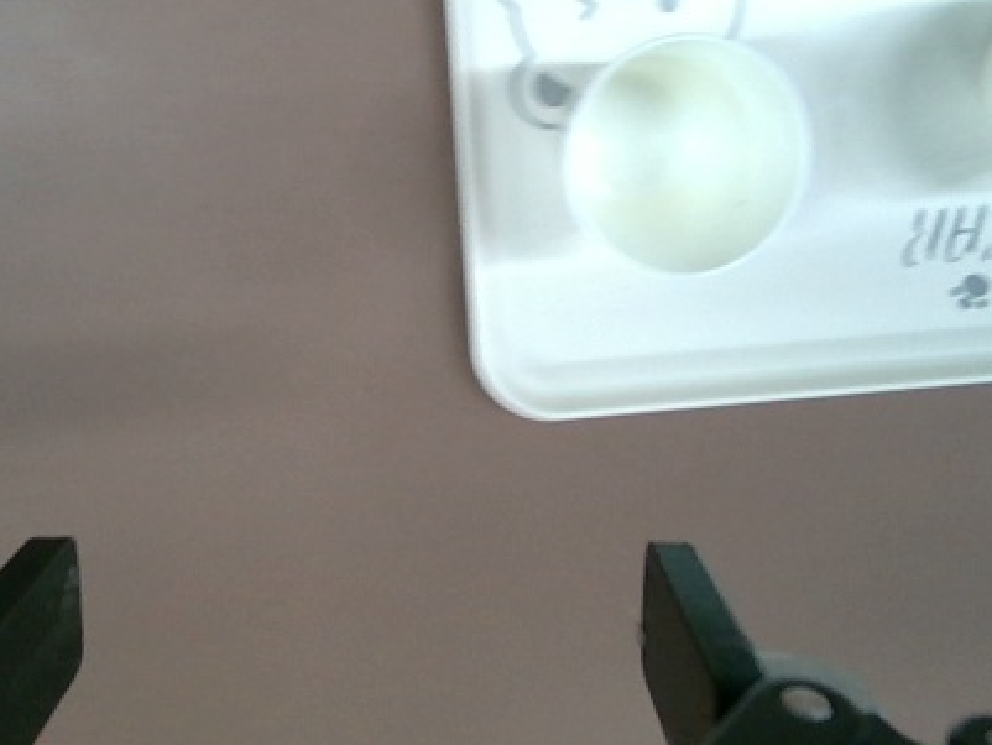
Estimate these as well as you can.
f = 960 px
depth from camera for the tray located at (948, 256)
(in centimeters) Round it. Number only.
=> 39
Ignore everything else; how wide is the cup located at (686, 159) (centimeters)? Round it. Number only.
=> 10
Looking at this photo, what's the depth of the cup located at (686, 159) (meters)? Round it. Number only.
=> 0.38
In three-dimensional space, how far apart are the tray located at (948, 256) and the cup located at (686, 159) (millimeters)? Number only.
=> 118
